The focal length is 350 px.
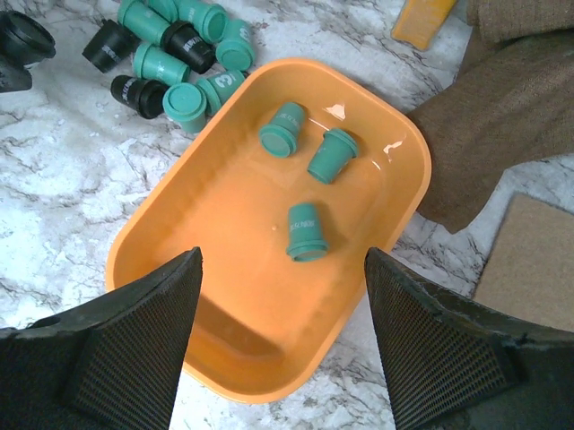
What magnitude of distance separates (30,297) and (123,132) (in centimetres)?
16.4

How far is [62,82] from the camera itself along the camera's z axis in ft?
1.103

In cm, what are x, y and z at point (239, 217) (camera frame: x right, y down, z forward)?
(-4.4, 0.0, 31.4)

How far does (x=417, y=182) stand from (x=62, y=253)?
303mm

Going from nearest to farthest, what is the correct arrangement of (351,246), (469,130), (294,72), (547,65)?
(547,65)
(469,130)
(294,72)
(351,246)

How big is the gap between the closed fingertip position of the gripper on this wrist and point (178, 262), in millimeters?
42

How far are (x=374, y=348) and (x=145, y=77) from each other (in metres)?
0.317

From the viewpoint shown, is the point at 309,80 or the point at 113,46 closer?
the point at 309,80

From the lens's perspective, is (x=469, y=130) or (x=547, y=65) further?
(x=469, y=130)

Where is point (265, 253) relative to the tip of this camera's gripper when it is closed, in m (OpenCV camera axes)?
(-0.014, 0.014, 0.160)

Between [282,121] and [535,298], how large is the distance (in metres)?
0.269

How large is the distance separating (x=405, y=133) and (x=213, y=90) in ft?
0.546

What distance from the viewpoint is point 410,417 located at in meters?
0.096

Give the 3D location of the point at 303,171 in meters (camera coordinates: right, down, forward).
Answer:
(0.014, -0.042, 0.327)

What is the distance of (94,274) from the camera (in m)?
0.300

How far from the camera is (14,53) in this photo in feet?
0.775

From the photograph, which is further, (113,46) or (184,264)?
(113,46)

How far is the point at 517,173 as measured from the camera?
344 mm

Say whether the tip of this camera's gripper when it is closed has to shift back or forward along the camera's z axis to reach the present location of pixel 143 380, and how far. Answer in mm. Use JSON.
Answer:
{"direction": "back", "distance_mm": 61}

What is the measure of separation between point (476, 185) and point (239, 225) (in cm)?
21.7

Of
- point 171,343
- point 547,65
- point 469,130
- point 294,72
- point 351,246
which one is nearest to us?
point 171,343

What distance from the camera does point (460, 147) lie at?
0.886ft

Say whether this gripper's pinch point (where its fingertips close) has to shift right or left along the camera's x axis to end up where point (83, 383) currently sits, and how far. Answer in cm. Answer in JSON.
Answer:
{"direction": "left", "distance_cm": 3.1}

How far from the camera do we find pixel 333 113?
317 mm

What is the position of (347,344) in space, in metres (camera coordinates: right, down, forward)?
(0.050, 0.109, 0.300)

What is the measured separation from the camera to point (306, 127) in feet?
1.098

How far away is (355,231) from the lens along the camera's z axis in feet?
1.039
